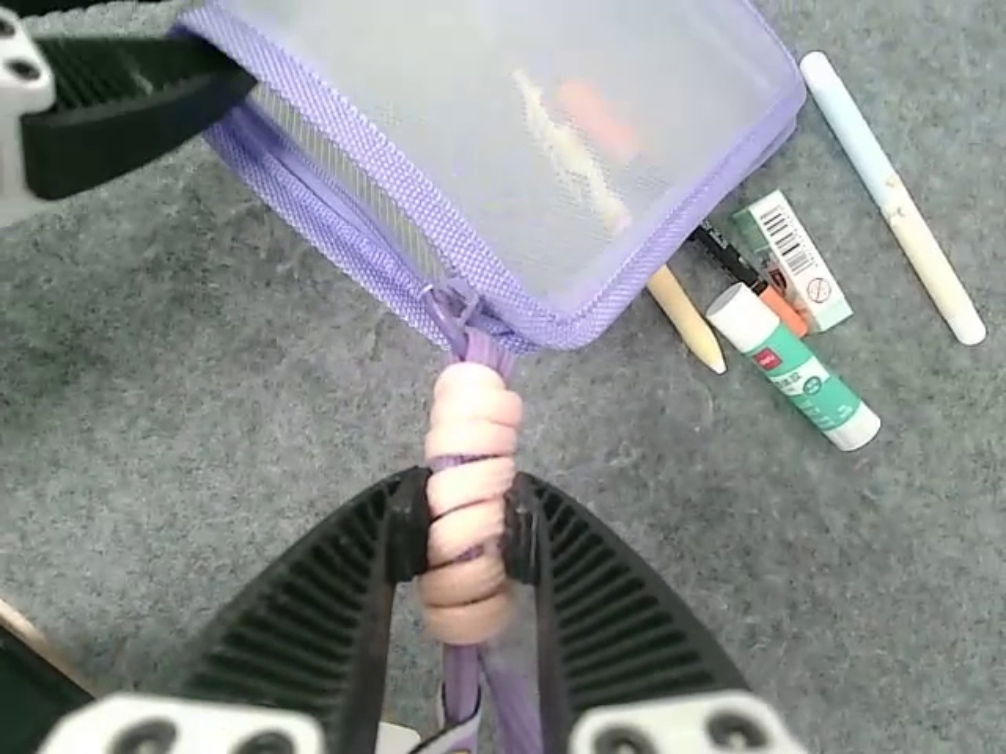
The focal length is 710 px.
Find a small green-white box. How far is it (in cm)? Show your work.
Location: (794, 259)
Edges: (754, 203), (831, 328)
Size in the image = √((831 - 754)² + (328 - 203)²) = 147 px
Physical size ≈ 5.9 cm
Distance = focal length · physical size / size in the image = 710 · 5.9 / 147 = 28.5 cm
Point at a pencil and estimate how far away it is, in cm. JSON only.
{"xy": [687, 313], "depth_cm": 28.3}
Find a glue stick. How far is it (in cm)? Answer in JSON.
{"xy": [794, 368], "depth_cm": 27.9}
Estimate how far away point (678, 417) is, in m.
0.29
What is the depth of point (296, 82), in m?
0.16
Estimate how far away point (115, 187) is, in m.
0.26
